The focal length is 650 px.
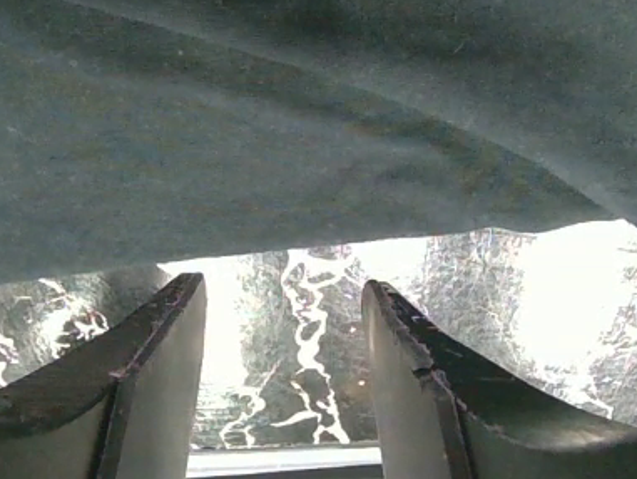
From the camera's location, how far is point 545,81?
0.591 ft

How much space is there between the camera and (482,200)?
0.216m

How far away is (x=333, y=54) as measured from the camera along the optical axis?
17.0 centimetres

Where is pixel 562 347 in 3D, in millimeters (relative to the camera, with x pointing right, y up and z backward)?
(106, -47, -289)

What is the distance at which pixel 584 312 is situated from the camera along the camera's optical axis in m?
0.273

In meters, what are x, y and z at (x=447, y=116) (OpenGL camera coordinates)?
(0.035, 0.034, -0.180)

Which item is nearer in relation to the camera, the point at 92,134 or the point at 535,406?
the point at 535,406

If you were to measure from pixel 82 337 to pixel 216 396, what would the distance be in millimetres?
69

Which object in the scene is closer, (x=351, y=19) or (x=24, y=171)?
(x=351, y=19)

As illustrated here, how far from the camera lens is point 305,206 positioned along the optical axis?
0.217 m

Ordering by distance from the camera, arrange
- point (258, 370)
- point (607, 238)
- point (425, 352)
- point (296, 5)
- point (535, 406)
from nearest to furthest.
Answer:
point (535, 406) < point (425, 352) < point (296, 5) < point (607, 238) < point (258, 370)

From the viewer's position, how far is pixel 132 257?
0.224 meters

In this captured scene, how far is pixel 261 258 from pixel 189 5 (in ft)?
0.344

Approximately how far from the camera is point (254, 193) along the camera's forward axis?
0.696 feet

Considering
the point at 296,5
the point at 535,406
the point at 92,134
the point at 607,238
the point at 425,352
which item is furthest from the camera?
the point at 607,238

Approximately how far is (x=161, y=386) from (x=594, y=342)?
0.236 m

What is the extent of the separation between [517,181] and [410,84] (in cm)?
6.0

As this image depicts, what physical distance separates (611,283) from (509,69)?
4.87 inches

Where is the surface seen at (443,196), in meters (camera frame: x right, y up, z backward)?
(0.041, 0.014, -0.215)

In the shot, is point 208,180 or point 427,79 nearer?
point 427,79

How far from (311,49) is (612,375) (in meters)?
0.224

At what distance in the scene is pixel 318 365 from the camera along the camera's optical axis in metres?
0.290

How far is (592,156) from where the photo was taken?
0.637 feet
